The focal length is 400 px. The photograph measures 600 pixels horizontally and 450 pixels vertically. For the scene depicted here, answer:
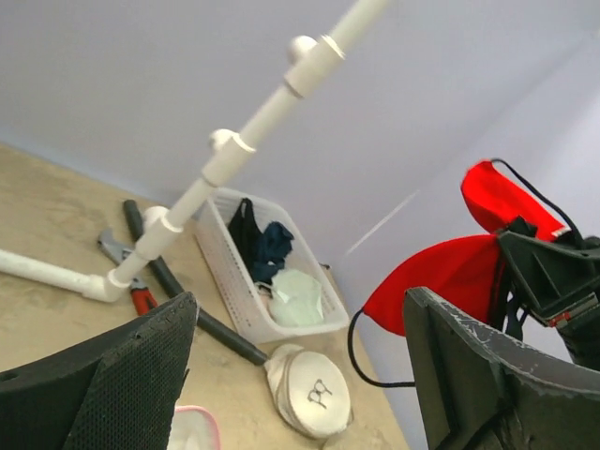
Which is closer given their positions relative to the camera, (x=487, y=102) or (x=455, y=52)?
(x=455, y=52)

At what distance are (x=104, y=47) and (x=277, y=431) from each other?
2.185ft

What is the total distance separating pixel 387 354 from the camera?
1009 mm

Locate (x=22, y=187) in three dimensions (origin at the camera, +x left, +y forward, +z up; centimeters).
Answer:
(42.2, 64.1, 5.8)

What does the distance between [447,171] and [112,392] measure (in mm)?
1092

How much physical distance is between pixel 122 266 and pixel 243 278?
20.6 cm

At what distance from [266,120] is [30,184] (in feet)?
1.416

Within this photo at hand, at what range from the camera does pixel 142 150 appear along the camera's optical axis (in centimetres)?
78.4

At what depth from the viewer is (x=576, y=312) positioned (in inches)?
13.28

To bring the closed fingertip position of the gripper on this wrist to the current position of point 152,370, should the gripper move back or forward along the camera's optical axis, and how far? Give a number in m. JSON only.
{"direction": "back", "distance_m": 0.035}

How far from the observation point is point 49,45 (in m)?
0.620

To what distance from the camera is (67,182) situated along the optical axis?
0.712m

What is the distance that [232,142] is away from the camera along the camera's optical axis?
47.5 centimetres

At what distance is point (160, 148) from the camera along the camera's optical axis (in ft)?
2.601

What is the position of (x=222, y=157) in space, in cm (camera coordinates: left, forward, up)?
(9.0, 48.2, 8.0)

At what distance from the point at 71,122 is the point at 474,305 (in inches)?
27.28

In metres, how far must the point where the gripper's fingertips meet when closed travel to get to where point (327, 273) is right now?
1.048

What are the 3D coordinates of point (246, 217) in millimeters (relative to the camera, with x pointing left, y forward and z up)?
(111, 854, 16)

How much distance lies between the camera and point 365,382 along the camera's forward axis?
92.7 centimetres

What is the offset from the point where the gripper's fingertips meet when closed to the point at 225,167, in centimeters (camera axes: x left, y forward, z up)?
(9.0, 33.8, 9.5)

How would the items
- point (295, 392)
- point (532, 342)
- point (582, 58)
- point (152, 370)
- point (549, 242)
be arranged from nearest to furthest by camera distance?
point (152, 370) → point (549, 242) → point (295, 392) → point (532, 342) → point (582, 58)

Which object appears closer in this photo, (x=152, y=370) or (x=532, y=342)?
(x=152, y=370)

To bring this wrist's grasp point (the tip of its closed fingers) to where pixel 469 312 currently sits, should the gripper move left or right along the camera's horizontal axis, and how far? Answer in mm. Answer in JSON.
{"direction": "right", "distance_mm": 160}

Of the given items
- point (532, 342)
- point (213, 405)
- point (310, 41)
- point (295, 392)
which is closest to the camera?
point (310, 41)

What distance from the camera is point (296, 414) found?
0.673 m

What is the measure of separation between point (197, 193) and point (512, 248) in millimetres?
360

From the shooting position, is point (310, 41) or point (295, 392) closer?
point (310, 41)
